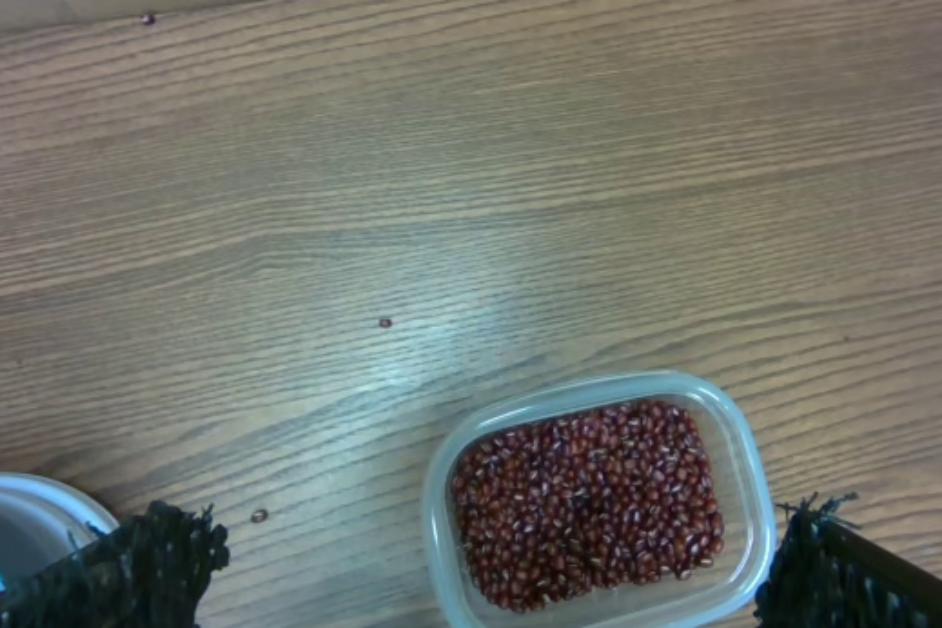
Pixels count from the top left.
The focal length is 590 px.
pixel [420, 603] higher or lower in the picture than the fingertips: lower
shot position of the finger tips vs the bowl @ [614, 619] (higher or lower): higher
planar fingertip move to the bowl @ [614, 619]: right: 5.3 cm, then down: 16.7 cm
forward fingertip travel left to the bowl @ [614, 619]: 11.9 cm
